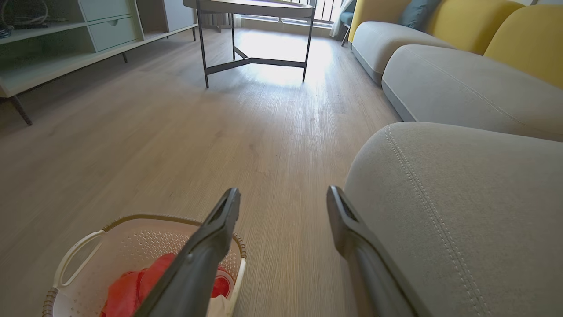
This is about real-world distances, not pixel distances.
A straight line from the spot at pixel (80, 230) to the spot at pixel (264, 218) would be 51 centimeters long.
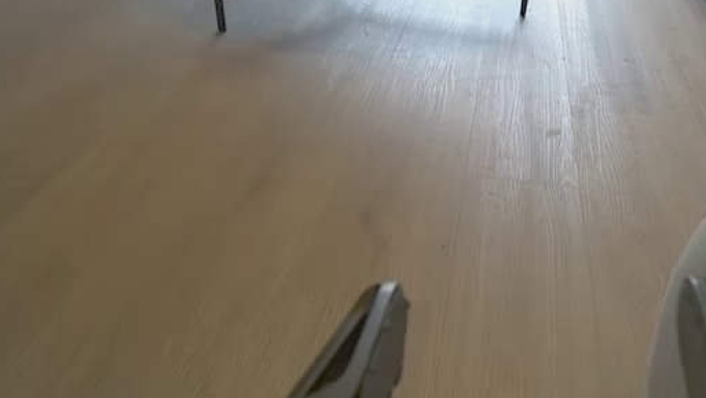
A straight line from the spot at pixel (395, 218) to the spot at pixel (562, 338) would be 30 centimeters long.
